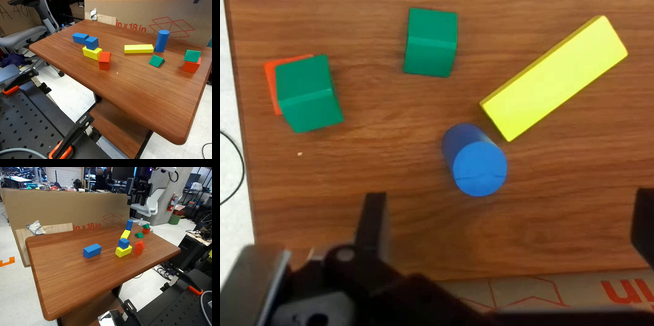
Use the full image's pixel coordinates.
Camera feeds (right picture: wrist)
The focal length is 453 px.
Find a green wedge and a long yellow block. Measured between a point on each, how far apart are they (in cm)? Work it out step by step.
Green wedge: at (431, 43), depth ≈ 26.9 cm
Long yellow block: at (559, 79), depth ≈ 28.2 cm
Difference across the image ≈ 8.2 cm
Depth difference = 28.2 − 26.9 = 1.3 cm
Distance = √(difference across the image² + depth difference²) = √(8.2² + 1.3²) = 8.3 cm
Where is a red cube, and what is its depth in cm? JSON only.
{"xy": [270, 76], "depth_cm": 25.9}
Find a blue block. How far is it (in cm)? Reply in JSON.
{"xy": [481, 170], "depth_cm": 23.2}
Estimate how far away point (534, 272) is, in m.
0.334
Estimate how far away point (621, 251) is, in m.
0.334
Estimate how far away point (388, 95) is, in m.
0.296
